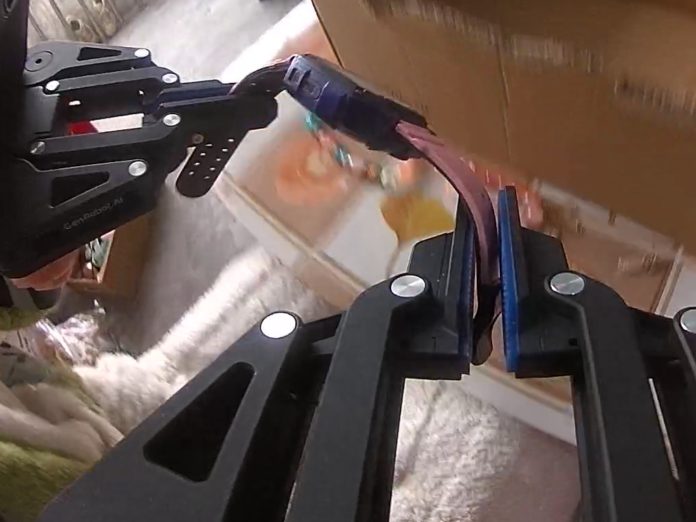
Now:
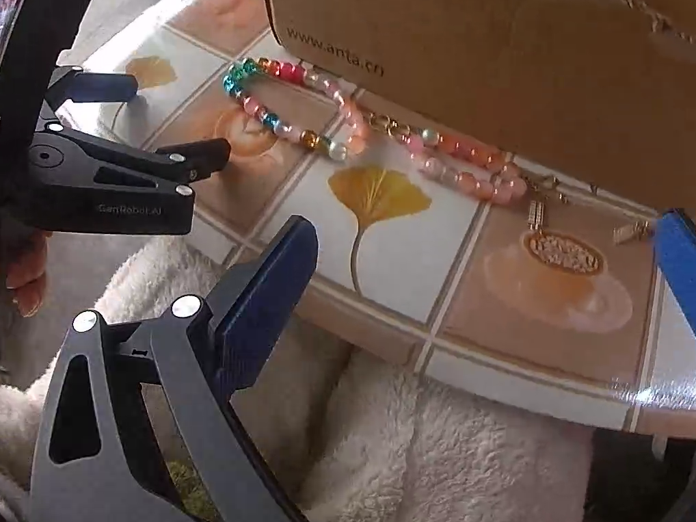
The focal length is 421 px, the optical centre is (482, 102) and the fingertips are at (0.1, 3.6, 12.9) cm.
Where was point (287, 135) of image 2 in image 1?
[352, 166]
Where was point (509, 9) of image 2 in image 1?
[494, 66]
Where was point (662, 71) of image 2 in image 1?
[636, 124]
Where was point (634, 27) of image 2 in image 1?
[599, 88]
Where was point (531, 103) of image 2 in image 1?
[538, 141]
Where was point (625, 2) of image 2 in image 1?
[584, 68]
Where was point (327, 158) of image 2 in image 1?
[381, 186]
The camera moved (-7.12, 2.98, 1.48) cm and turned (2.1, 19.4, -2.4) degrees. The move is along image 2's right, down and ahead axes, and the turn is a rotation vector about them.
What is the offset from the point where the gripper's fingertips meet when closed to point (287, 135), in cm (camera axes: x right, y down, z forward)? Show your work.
Same point in image 1: (352, 166)
Lens distortion: large, but it mostly cancels out here
Corrected for the turn = (352, 166) rotated by (-2.1, -19.4, 2.4) degrees = (164, 186)
Disparity in x = 164 - 287 = -123 px
Pixels from centre = 164 - 482 = -318 px
Depth = (focal length · move right - pixels from centre · move ahead) / disparity = (421 · (-7.12) - (-318) · 1.48) / (-123) = (-2997.52 - (-470.64)) / (-123) = -2526.88 / (-123) = 20.5 cm
Right of the camera ≈ -10.3 cm
Down from the camera ≈ 1.8 cm
Offset = (right, down, depth) - fingertips = (-10.3, 1.8, 20.5) - (0.1, 3.6, 12.9) = (-10.4, -1.8, 7.6) cm
Is that point where the fingertips would close? no
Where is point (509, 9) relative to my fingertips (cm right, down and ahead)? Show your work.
Same point in image 1: (494, 66)
Lens distortion: small
Corrected for the turn = (494, 66) rotated by (-2.1, -19.4, 2.4) degrees = (349, 78)
Disparity in x = 349 - 509 = -160 px
Pixels from centre = 349 - 482 = -133 px
Depth = (focal length · move right - pixels from centre · move ahead) / disparity = (421 · (-7.12) - (-133) · 1.48) / (-160) = (-2997.52 - (-196.84)) / (-160) = -2800.68 / (-160) = 17.5 cm
Right of the camera = (x - centre x) · depth / focal length = (509 - 482) · 17.5 / 421 = 1.1 cm
Down from the camera = (y - centre y) · depth / focal length = (9 - 102) · 17.5 / 421 = -3.9 cm
Offset = (right, down, depth) - fingertips = (1.1, -3.9, 17.5) - (0.1, 3.6, 12.9) = (1.0, -7.5, 4.6) cm
Is that point where the fingertips would close? no
